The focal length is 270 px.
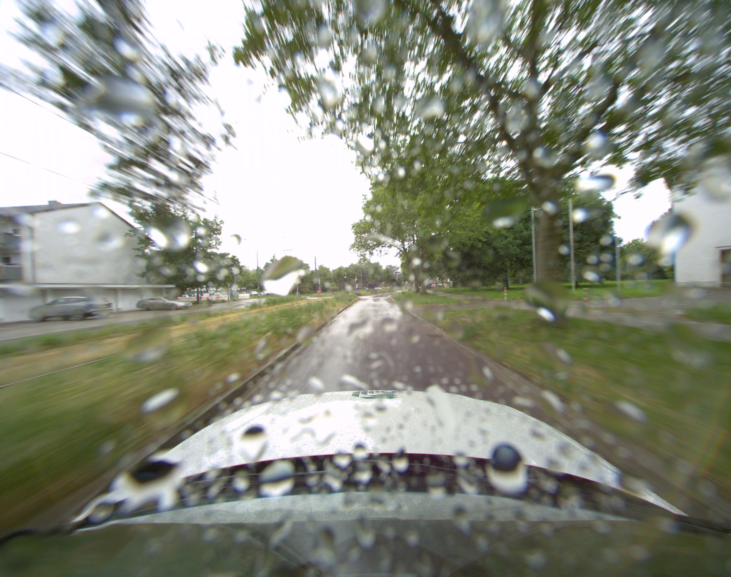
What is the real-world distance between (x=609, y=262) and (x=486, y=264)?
1122 centimetres

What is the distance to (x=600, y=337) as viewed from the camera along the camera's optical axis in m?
6.23

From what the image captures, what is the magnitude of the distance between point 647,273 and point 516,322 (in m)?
79.4

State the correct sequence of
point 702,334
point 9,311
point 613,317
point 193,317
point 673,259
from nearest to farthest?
1. point 702,334
2. point 613,317
3. point 193,317
4. point 9,311
5. point 673,259

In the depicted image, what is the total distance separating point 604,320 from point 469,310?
6086mm

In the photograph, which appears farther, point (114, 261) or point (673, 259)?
point (114, 261)

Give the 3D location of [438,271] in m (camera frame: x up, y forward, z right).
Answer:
(4.34, 79.81, 19.80)

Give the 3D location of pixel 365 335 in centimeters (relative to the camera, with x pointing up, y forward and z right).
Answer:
(-155, 878, -15)

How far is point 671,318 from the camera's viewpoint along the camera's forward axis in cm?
852

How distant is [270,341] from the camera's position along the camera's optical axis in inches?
269

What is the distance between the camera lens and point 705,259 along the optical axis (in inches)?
847

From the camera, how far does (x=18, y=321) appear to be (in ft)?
61.7

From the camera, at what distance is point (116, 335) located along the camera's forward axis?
36.7ft

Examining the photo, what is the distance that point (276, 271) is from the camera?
63.9m

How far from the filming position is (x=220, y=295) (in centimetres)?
5306

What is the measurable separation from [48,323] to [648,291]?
3876cm

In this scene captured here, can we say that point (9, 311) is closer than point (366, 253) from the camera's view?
Yes

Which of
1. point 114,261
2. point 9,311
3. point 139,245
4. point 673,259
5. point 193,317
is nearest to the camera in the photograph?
point 193,317

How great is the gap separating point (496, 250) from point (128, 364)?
34196 mm

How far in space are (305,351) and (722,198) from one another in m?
32.7

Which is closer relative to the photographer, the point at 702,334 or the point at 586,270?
the point at 702,334

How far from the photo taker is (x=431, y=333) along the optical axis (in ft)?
29.5

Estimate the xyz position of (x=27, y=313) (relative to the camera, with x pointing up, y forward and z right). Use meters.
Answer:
(-1.85, 19.31, -24.21)
